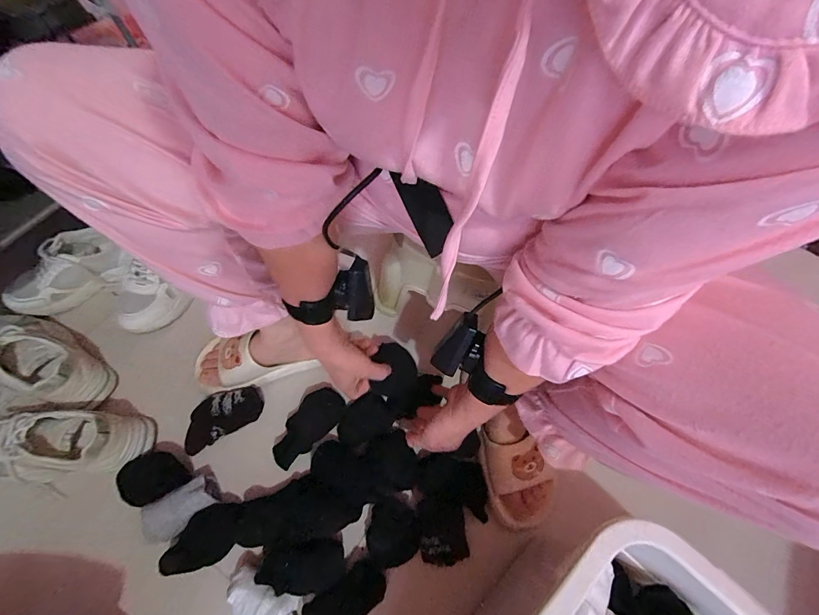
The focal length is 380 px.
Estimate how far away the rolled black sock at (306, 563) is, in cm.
51.3
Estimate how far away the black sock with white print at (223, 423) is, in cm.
59.1
